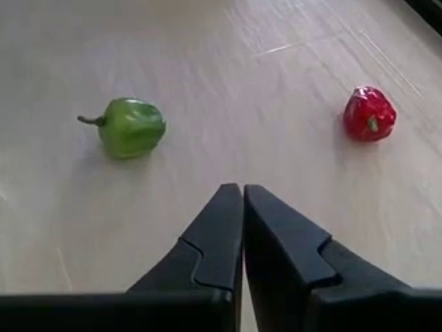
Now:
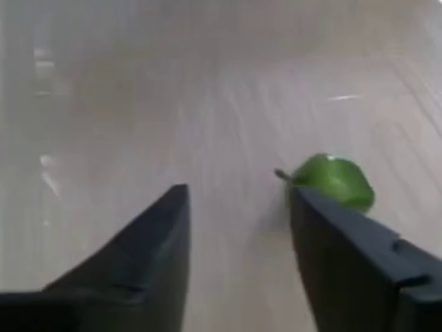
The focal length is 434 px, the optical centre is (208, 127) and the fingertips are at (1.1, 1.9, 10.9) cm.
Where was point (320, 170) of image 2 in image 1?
[117, 111]
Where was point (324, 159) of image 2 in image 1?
[123, 102]
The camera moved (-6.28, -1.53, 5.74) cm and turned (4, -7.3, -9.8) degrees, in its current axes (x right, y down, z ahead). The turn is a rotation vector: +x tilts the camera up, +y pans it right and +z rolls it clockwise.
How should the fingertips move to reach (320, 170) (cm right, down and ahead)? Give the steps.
In image 1: (117, 111)
Lens distortion: small
Without the rotation = (117, 111) rotated by (-4, 7.3, 9.8) degrees = (175, 131)
Shift in x = 175 − 320 = -145 px
Pixels from centre = 175 − 208 = -33 px
Depth = (focal length × move right − pixels from centre × move ahead) / shift = (434 × (-6.28) − (-33) × 5.74) / (-145) = (-2725.52 − (-189.42)) / (-145) = -2536.1 / (-145) = 17.5 cm
Right of the camera = (x − centre x) × depth / focal length = (320 − 208) × 17.5 / 434 = 4.5 cm
Down from the camera = (y − centre y) × depth / focal length = (170 − 127) × 17.5 / 434 = 1.7 cm
From the fingertips = (right, down, depth) − fingertips = (4.5, 1.7, 17.5) − (1.1, 1.9, 10.9) = (3.4, -0.2, 6.6) cm
Would closing now pinch that exact spot? no
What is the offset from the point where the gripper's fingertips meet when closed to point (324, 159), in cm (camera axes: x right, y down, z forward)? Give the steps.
In image 1: (123, 102)
Lens distortion: small
Without the rotation = (123, 102) rotated by (-4, 7.3, 9.8) degrees = (182, 123)
Shift in x = 182 − 324 = -142 px
Pixels from centre = 182 − 208 = -26 px
Depth = (focal length × move right − pixels from centre × move ahead) / shift = (434 × (-6.28) − (-26) × 5.74) / (-142) = (-2725.52 − (-149.24)) / (-142) = -2576.28 / (-142) = 18.1 cm
Right of the camera = (x − centre x) × depth / focal length = (324 − 208) × 18.1 / 434 = 4.8 cm
Down from the camera = (y − centre y) × depth / focal length = (159 − 127) × 18.1 / 434 = 1.3 cm
From the fingertips = (right, down, depth) − fingertips = (4.8, 1.3, 18.1) − (1.1, 1.9, 10.9) = (3.7, -0.6, 7.2) cm
Would closing now pinch that exact spot? no
